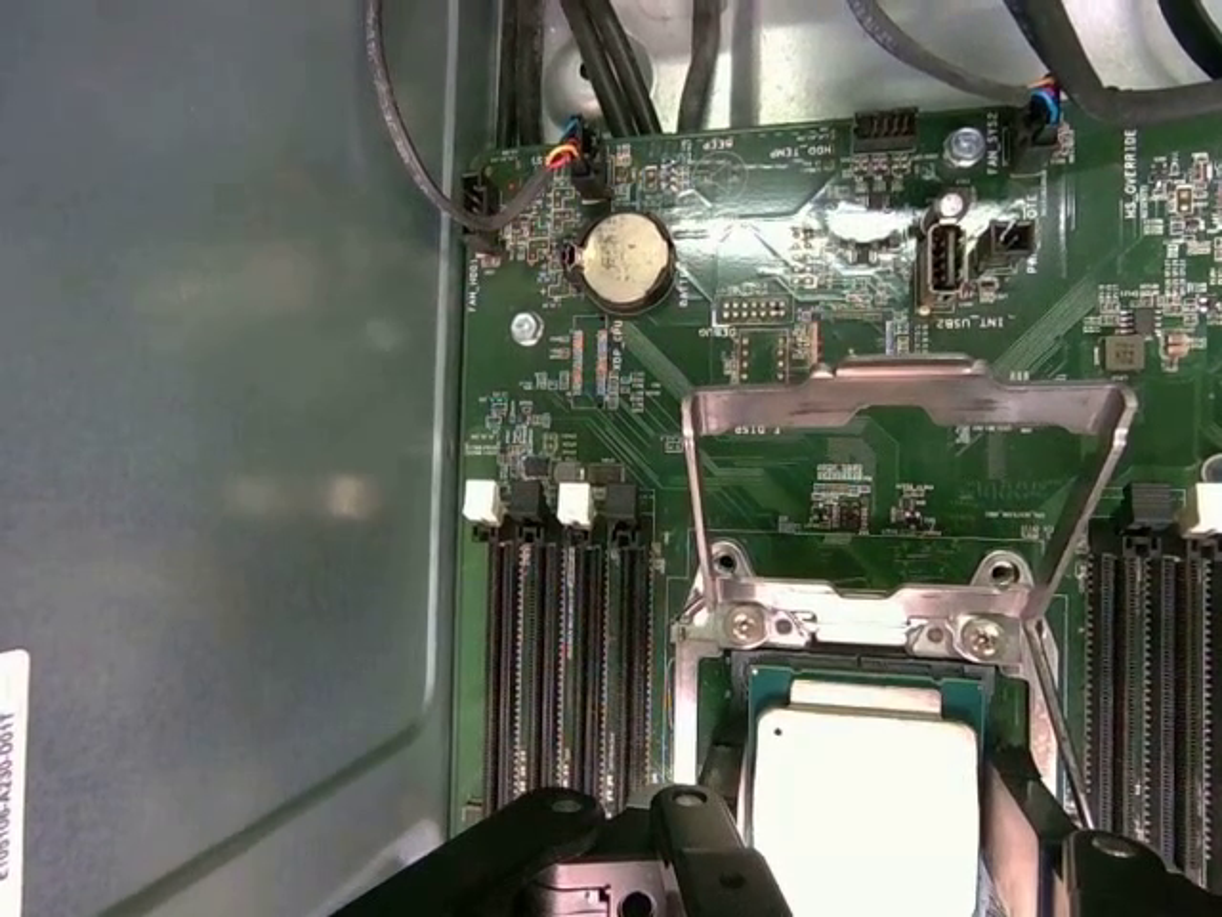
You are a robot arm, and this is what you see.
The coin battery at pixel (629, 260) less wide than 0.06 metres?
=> yes
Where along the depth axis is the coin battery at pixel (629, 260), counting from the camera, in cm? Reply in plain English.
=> In this image, the depth of the coin battery at pixel (629, 260) is roughly 16.5 centimetres.
